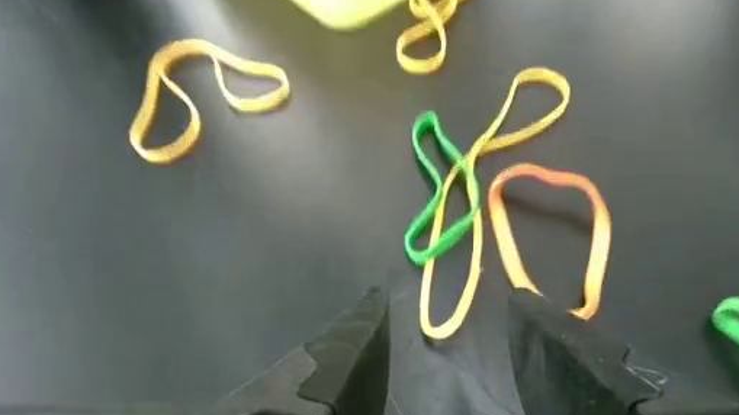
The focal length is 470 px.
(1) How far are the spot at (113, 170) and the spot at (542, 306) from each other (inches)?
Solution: 8.3
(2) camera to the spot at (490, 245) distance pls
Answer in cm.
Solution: 19.0
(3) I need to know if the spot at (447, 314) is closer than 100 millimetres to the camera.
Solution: no
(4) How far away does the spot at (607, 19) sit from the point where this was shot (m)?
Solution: 0.258
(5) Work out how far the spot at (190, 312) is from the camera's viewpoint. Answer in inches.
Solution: 7.4
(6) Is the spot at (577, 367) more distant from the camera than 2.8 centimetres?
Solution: yes
